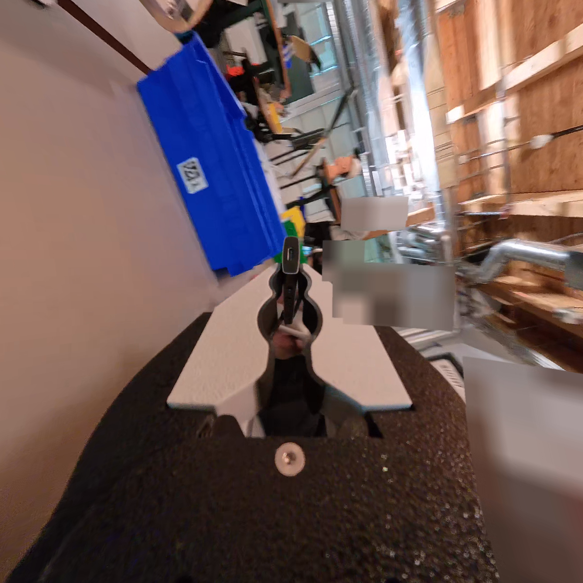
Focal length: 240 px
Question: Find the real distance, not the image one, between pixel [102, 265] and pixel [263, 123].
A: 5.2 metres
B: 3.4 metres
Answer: A

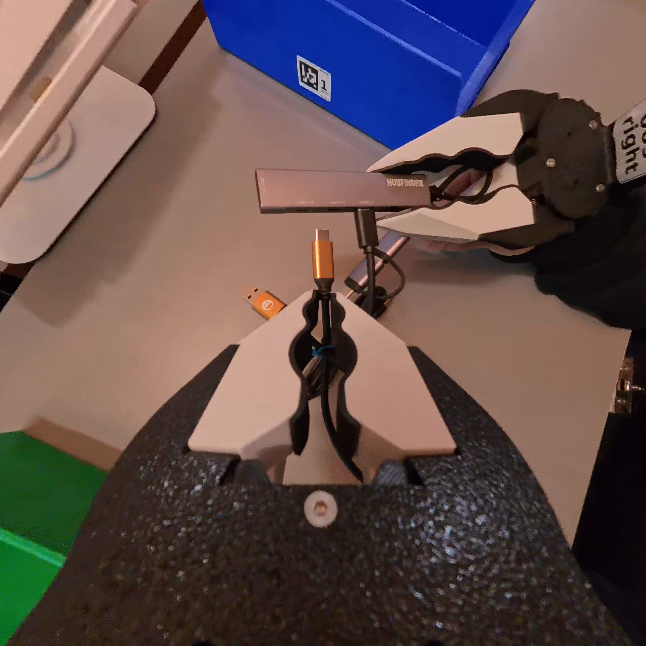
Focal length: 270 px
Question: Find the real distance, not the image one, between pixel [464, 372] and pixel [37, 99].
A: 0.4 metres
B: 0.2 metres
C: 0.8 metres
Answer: A

